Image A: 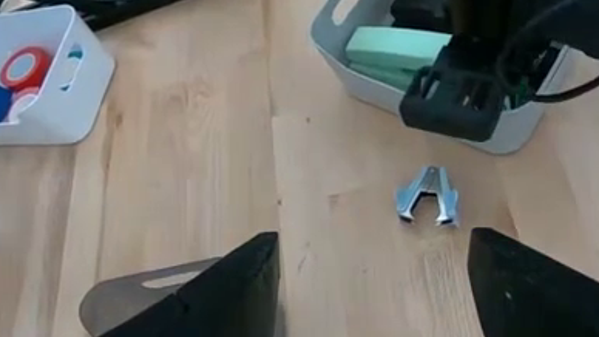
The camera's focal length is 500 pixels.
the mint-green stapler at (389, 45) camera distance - 42.6 centimetres
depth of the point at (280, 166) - 47.0 centimetres
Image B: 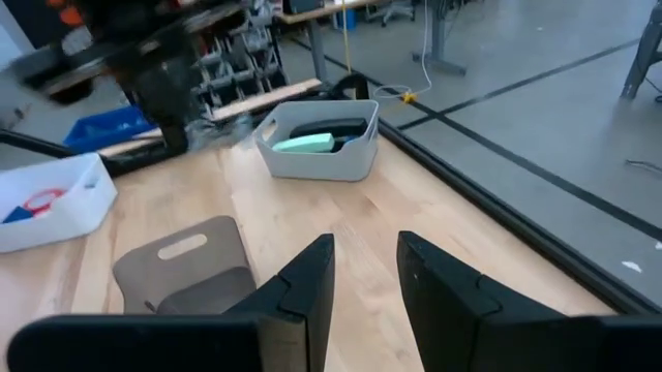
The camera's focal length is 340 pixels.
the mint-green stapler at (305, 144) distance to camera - 56.5 centimetres
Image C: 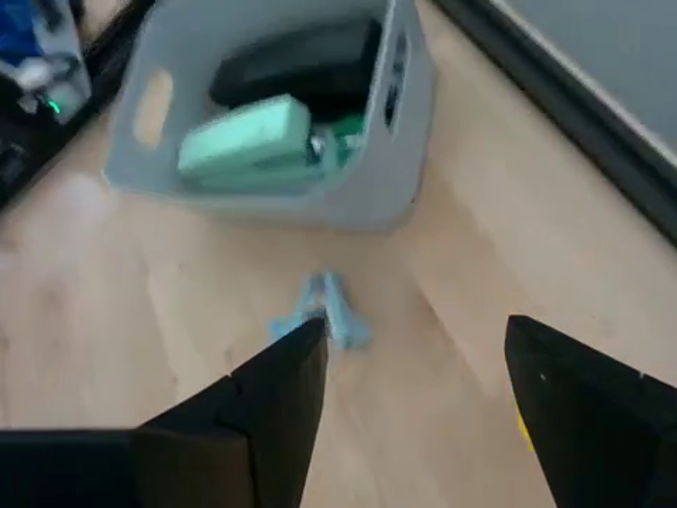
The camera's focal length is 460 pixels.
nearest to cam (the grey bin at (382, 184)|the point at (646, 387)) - the point at (646, 387)
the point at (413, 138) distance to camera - 26.0 centimetres
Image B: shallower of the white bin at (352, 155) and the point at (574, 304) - the point at (574, 304)
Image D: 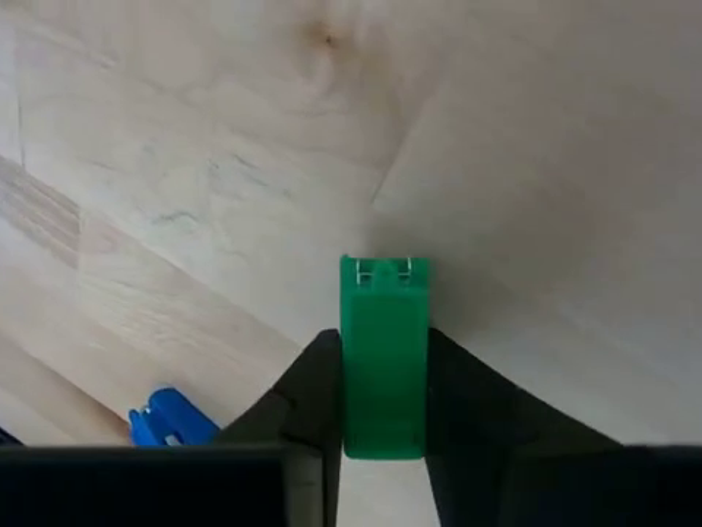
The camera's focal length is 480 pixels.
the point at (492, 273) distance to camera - 9.5 centimetres
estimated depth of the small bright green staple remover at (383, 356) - 9.0 centimetres
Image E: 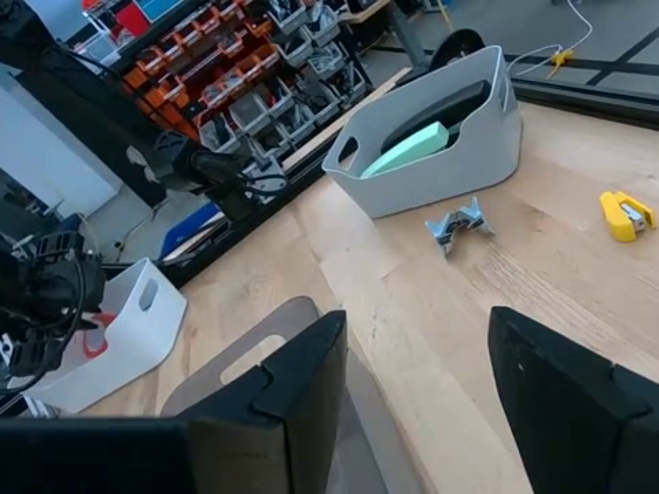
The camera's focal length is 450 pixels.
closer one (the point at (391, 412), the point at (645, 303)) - the point at (645, 303)
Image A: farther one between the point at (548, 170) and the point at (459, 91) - the point at (548, 170)
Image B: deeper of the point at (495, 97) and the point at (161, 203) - the point at (495, 97)
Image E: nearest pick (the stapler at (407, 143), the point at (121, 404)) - the stapler at (407, 143)
